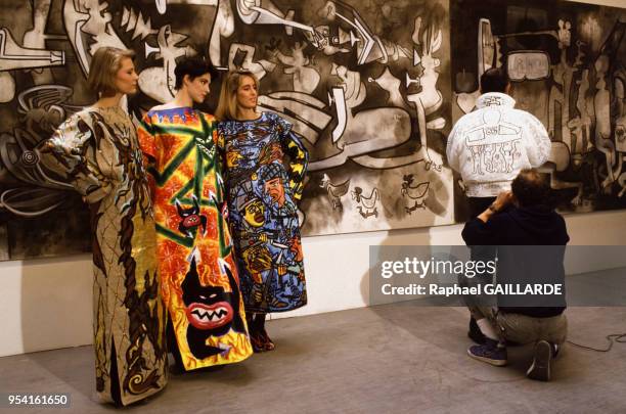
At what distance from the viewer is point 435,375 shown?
123 inches

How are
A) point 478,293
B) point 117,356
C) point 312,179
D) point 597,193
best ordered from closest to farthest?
point 117,356
point 478,293
point 312,179
point 597,193

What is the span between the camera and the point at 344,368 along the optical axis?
328 centimetres

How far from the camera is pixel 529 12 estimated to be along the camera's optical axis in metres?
5.23

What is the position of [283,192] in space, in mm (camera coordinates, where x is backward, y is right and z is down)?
(-3502, -166, -82)

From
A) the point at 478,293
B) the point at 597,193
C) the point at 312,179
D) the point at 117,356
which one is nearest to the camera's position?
the point at 117,356

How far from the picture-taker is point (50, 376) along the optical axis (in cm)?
327

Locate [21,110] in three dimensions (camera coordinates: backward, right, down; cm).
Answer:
(-357, -169, -56)

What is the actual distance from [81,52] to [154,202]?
47.9 inches

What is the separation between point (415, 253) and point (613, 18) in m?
3.02

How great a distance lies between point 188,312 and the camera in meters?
3.11

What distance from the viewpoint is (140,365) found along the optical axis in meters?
2.83

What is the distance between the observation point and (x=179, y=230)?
3104 millimetres

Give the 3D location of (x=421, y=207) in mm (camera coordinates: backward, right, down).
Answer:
(-4809, 854, 0)

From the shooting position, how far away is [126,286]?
9.15ft

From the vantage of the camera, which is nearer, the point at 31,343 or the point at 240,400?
the point at 240,400

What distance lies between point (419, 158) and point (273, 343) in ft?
6.31

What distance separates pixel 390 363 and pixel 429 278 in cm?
185

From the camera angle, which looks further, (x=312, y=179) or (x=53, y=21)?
(x=312, y=179)

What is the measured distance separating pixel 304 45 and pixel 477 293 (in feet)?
6.83

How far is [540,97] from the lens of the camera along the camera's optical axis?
210 inches

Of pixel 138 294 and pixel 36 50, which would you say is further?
pixel 36 50

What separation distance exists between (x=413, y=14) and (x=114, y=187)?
114 inches
